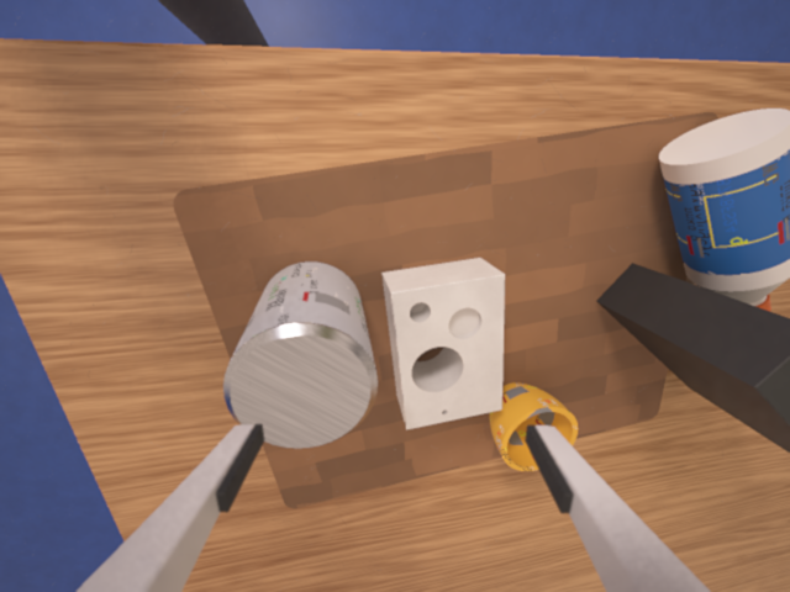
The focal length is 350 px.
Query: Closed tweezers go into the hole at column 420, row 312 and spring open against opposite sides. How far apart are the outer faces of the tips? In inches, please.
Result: 0.6 inches
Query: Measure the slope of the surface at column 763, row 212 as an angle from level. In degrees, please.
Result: 20 degrees
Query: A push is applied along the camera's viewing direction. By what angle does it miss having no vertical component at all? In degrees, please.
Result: 66 degrees
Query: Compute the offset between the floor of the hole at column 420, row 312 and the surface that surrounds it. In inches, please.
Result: 0.6 inches
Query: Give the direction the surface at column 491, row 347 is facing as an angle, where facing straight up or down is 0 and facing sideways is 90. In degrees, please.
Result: 0 degrees
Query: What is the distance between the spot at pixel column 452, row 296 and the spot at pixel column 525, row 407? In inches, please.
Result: 4.8 inches
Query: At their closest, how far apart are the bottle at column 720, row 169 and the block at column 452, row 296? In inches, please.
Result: 5.5 inches
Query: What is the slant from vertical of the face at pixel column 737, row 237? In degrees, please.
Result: 46 degrees
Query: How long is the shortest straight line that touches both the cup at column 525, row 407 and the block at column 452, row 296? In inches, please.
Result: 0.4 inches
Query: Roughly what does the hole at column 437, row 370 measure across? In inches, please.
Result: 1.6 inches
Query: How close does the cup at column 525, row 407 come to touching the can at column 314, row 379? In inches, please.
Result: 5.6 inches
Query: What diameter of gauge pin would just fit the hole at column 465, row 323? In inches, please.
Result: 1.0 inches
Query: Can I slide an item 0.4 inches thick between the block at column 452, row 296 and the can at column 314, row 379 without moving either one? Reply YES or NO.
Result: YES
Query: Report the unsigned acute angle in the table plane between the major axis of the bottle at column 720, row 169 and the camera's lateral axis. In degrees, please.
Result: 58 degrees
